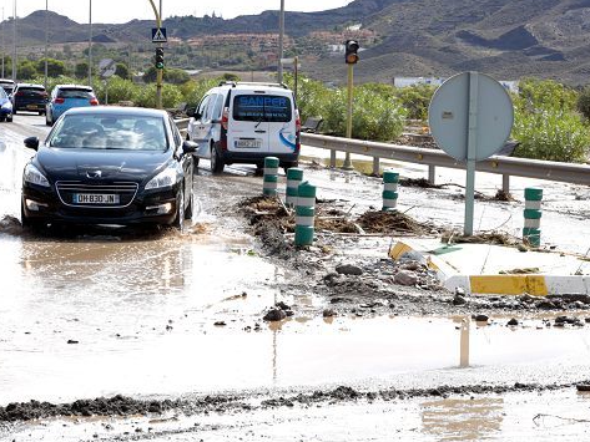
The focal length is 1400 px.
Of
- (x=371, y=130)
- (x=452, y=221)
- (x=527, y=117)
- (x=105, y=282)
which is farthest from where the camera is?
(x=371, y=130)

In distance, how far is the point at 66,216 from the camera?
17.2m

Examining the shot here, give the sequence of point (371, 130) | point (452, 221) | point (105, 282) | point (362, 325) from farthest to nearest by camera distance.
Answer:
1. point (371, 130)
2. point (452, 221)
3. point (105, 282)
4. point (362, 325)

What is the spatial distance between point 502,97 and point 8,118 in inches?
1975

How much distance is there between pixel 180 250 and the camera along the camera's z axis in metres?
16.4

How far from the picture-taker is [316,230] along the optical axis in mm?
18065

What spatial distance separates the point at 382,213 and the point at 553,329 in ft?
24.7

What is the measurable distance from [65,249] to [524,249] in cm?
525

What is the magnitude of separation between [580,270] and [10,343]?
235 inches

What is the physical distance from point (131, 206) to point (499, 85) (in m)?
4.84

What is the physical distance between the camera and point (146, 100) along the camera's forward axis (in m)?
76.6

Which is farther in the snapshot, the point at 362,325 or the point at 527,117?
the point at 527,117

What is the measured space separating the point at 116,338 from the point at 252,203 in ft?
40.2

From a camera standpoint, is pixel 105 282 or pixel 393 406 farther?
pixel 105 282

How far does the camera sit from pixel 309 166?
35.4m

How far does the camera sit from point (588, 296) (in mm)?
12855

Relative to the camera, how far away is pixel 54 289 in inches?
513

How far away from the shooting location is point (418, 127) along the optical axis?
7337 cm

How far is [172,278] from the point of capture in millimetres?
14103

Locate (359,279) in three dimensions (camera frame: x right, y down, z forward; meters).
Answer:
(0.62, 0.56, 13.42)

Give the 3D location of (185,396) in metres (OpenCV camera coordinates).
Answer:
(-0.66, 1.05, 8.37)

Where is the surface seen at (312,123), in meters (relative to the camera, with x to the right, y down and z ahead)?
(0.54, -3.01, 43.51)
